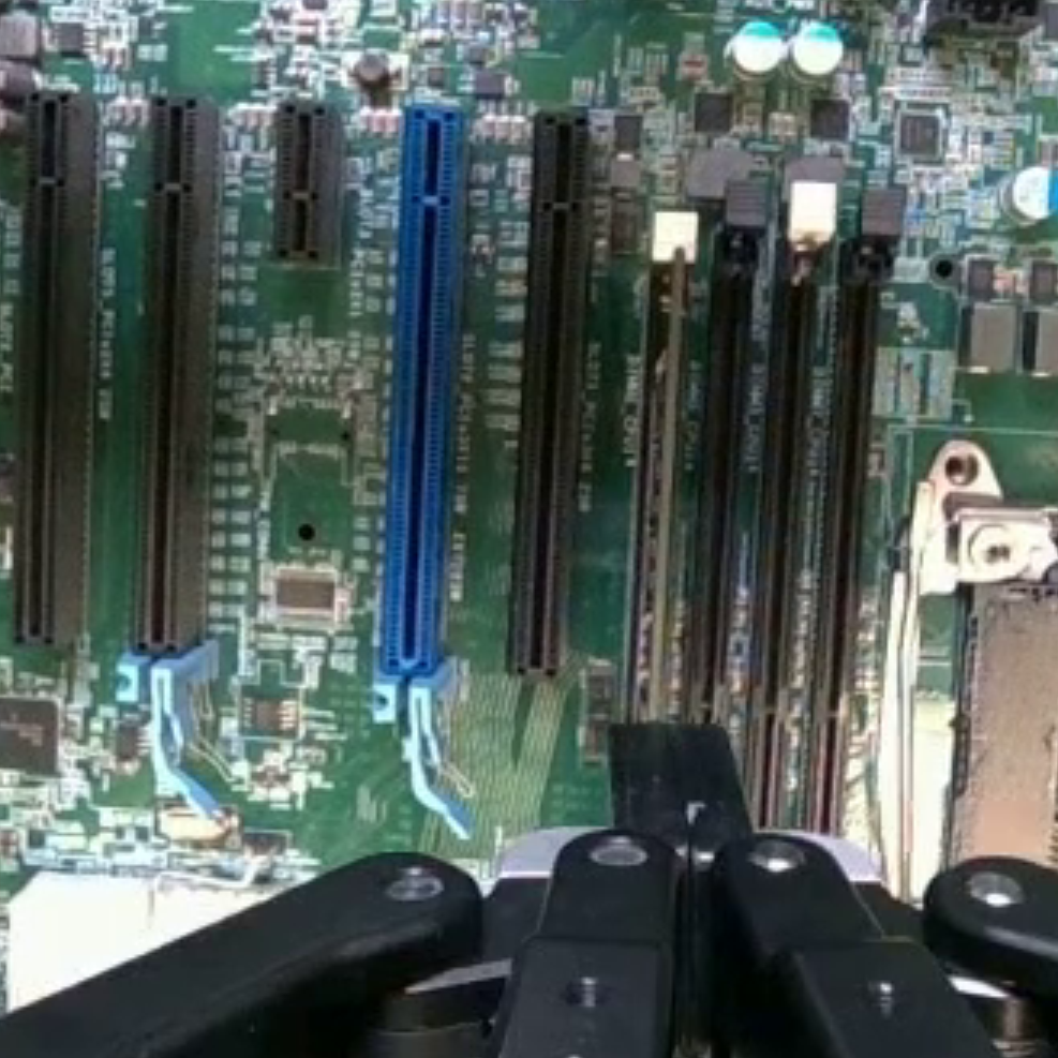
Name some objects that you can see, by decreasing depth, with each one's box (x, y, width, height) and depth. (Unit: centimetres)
black memory slot: [630, 251, 61, 469], 20.9 cm
black memory slot: [746, 241, 74, 585], 20.7 cm
black expansion slot: [13, 93, 87, 553], 20.5 cm
blue expansion slot: [376, 106, 90, 579], 20.1 cm
black expansion slot: [508, 113, 84, 562], 20.0 cm
black expansion slot: [135, 96, 87, 557], 19.9 cm
black expansion slot: [273, 100, 71, 167], 19.9 cm
black memory slot: [804, 238, 90, 595], 19.3 cm
black expansion slot: [685, 183, 84, 541], 19.1 cm

